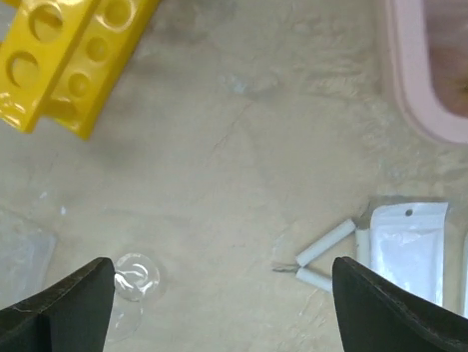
[INFO] forward gap from fingertips along the gripper's pointing direction to the organizer at column 417, row 59 (mm): 94
[INFO] the organizer at column 417, row 59 horizontal offset from tool tip (mm; positive means right): 86
